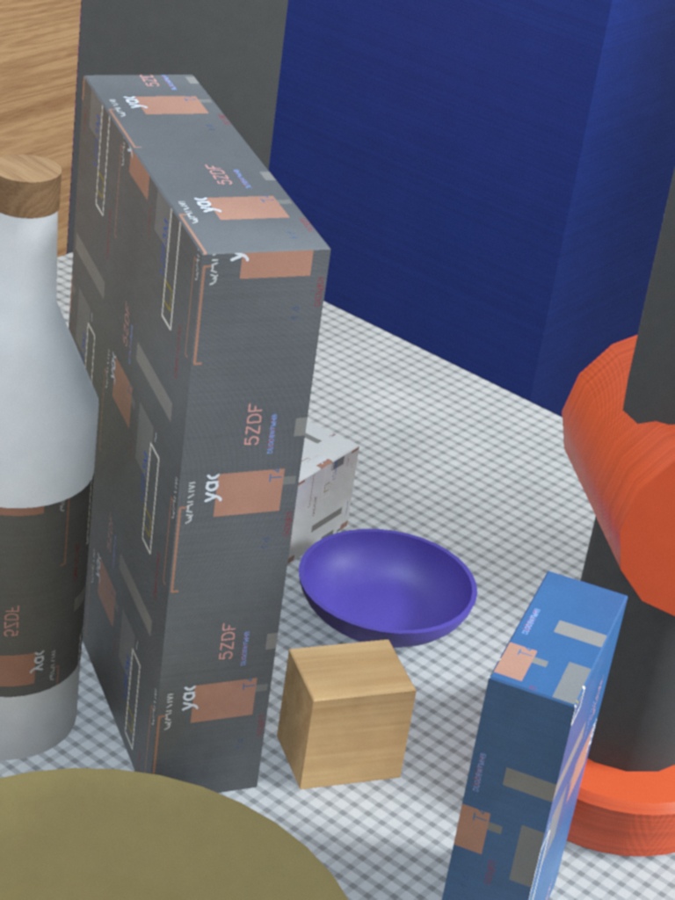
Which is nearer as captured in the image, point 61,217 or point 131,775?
point 131,775

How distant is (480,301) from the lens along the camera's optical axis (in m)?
2.26

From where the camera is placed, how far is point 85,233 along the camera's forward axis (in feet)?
3.10

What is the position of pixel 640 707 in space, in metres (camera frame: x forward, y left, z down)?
(0.912, -0.147, 0.125)

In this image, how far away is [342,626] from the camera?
102.8 centimetres

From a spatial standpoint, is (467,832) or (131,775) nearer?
(467,832)

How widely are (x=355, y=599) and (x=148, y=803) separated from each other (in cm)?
23.0

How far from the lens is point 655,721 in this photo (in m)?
0.92

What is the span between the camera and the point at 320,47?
229.2cm

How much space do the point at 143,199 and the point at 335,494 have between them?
1.071 feet

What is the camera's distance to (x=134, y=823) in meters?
0.89

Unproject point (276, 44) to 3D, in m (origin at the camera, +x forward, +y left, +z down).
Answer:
(4.415, 0.144, -0.954)

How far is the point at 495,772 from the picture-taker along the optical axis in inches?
30.61

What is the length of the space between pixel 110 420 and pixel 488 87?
4.328ft

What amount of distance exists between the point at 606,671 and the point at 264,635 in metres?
0.16

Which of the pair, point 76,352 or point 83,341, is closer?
point 76,352

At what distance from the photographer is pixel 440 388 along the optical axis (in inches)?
52.14
